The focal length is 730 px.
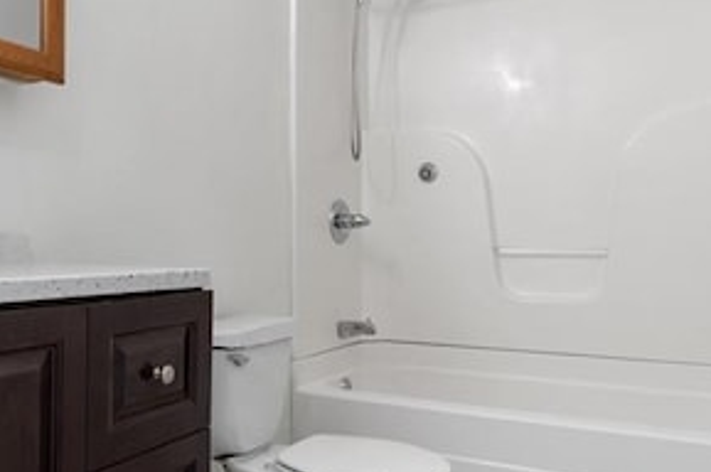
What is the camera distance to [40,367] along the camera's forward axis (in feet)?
3.00

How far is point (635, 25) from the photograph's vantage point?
295cm

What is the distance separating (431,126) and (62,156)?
190cm

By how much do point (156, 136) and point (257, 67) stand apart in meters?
0.60

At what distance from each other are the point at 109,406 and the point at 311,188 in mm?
1729

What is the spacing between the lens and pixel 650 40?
293 cm

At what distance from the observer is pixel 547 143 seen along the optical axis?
3.05m

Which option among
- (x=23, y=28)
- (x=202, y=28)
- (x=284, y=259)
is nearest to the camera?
(x=23, y=28)

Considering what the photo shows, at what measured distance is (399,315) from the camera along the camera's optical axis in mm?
3182

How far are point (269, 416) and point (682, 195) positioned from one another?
5.78 feet

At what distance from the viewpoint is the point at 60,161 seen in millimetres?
1578

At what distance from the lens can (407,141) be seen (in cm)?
320

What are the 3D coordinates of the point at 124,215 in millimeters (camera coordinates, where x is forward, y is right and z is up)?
(1770, -587, 53)

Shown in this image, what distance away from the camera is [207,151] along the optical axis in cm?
211

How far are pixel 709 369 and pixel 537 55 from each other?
1.31m

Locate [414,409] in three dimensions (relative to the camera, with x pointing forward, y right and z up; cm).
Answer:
(237, 17, -55)

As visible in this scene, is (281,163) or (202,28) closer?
(202,28)

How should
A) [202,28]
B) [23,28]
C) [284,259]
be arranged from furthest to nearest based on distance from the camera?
[284,259] → [202,28] → [23,28]

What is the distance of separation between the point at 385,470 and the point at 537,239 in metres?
1.55

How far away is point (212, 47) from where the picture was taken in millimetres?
2140

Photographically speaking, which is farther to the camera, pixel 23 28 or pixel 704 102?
pixel 704 102

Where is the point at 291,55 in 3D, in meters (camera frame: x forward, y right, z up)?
(2.56, -0.24, 0.63)

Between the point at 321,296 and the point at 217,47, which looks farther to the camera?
the point at 321,296
